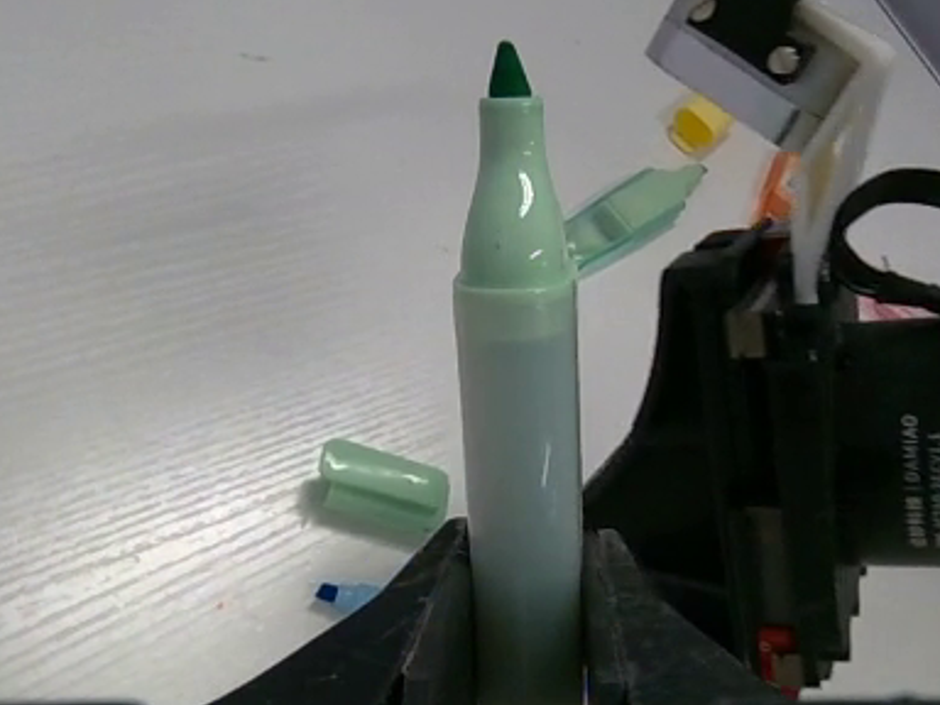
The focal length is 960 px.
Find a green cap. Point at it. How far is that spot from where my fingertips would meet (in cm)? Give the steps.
Where the fingertips would meet: pixel (534, 544), depth ≈ 14.9 cm
Green cap: pixel (618, 223), depth ≈ 41.7 cm
Forward = object depth - fingertip depth = 41.7 - 14.9 = 26.8 cm
Right of the fingertips ≈ 2.6 cm
Down from the fingertips ≈ -11.0 cm
Total distance = sqrt(forward^2 + right^2 + down^2) = sqrt(26.8^2 + 2.6^2 + (-11.0)^2) = 29.1 cm
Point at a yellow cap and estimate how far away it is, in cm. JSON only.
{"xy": [698, 126], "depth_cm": 47.1}
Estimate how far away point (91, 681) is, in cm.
25.7
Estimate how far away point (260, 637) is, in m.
0.282
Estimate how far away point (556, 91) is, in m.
0.453
